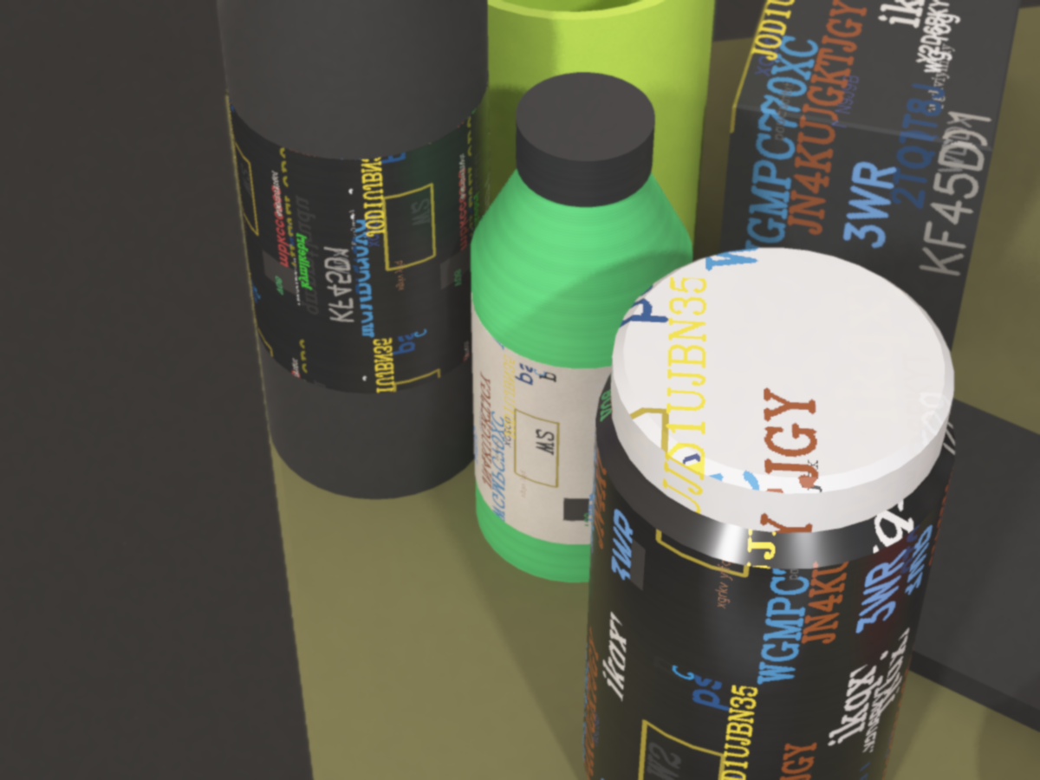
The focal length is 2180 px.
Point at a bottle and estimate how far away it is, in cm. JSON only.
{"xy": [560, 308], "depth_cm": 47.8}
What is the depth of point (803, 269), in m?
0.425
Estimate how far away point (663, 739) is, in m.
0.449
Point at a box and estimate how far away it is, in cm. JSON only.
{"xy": [871, 137], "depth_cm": 55.3}
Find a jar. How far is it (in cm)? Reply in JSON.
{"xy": [762, 521], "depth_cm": 39.4}
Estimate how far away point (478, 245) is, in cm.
49.2
